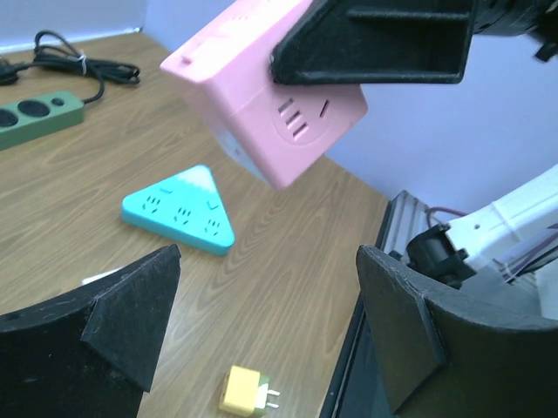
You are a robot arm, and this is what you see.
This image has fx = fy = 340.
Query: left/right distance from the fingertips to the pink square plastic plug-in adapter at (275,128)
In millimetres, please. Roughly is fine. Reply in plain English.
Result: The left-right offset of the pink square plastic plug-in adapter at (275,128) with respect to the end effector is 4 millimeters to the right.
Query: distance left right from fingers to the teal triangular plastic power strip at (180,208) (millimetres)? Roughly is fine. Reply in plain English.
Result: The TCP must translate sideways to align with the teal triangular plastic power strip at (180,208), by 128 millimeters to the left.
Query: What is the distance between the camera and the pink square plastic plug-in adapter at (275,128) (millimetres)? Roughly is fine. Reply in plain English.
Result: The depth at the pink square plastic plug-in adapter at (275,128) is 134 millimeters.
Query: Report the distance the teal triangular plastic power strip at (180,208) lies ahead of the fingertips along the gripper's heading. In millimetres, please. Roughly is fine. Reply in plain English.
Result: Along the gripper's pointing direction, the teal triangular plastic power strip at (180,208) lies ahead of the fingertips by 211 millimeters.
